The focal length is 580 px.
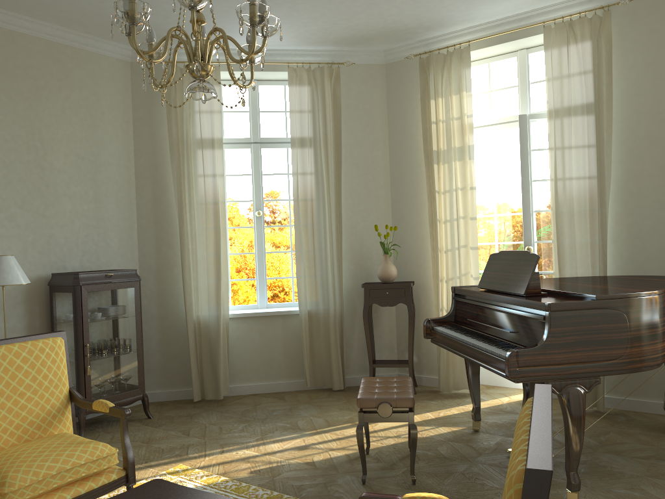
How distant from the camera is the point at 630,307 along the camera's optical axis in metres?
3.24

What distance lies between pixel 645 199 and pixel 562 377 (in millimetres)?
2432

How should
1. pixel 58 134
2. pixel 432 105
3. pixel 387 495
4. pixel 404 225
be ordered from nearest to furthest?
pixel 387 495 → pixel 58 134 → pixel 432 105 → pixel 404 225

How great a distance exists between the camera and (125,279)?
16.9 ft

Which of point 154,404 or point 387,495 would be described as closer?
point 387,495

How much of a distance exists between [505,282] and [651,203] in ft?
6.23

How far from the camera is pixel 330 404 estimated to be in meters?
5.54

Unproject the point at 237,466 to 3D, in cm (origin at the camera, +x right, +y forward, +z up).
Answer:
(-67, 404, -152)

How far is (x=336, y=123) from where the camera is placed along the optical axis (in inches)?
238

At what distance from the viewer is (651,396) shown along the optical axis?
16.0ft

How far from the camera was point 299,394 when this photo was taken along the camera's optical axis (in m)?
5.99

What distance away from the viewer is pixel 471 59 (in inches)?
236

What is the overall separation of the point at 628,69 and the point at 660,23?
0.41 meters

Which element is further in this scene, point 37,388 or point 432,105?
point 432,105

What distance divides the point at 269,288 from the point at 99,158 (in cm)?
221

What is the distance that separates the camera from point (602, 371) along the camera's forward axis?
321 cm

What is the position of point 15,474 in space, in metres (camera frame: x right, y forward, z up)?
(-1.41, 2.57, -1.00)

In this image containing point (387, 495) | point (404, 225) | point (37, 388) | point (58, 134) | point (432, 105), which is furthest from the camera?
point (404, 225)

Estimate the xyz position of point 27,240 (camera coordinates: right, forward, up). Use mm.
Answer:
(-2652, 5009, 82)

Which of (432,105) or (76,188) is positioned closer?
(76,188)

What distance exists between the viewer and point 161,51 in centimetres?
248

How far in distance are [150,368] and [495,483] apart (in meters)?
3.72

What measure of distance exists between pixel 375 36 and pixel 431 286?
8.55ft
